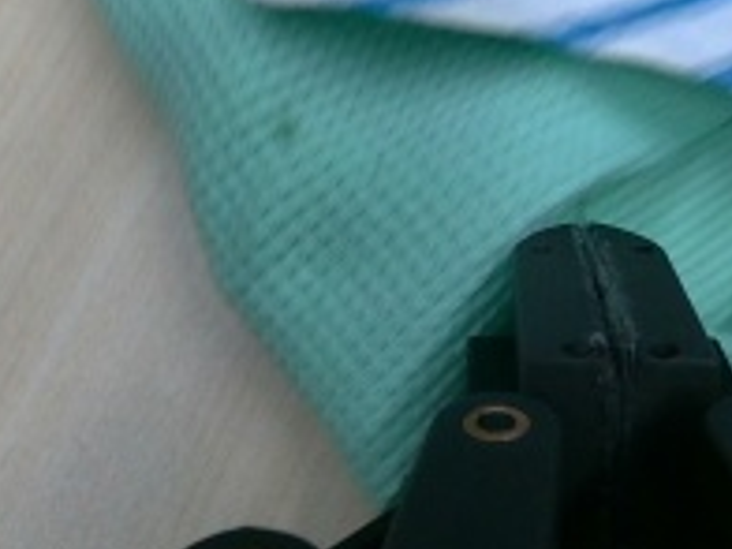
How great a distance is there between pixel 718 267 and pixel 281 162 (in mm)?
57

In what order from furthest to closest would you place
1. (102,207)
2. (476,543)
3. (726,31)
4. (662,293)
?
(102,207)
(726,31)
(662,293)
(476,543)

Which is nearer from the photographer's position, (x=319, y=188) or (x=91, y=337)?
(x=319, y=188)

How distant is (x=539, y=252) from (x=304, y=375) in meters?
0.031

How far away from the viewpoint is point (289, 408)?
115mm

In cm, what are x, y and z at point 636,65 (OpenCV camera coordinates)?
(3.6, -2.8, 10.3)

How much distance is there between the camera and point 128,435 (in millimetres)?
119

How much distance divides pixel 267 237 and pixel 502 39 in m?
0.040

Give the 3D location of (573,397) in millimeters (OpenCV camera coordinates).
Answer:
(20, 12, 76)

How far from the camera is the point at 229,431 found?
0.118m

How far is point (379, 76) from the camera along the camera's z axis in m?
0.101

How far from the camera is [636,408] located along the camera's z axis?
74 mm

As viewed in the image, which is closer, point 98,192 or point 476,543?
point 476,543

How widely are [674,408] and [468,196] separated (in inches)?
1.42

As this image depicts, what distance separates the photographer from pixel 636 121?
0.102m

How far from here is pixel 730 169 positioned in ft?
0.344

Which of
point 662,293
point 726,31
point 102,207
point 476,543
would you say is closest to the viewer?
point 476,543

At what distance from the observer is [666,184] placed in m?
0.103

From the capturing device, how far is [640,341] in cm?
7.7

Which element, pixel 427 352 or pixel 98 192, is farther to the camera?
pixel 98 192

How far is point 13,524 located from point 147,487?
0.017 metres

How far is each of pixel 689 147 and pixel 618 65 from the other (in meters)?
0.015

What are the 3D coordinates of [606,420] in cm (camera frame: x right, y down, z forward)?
(2.3, 1.4, 7.5)
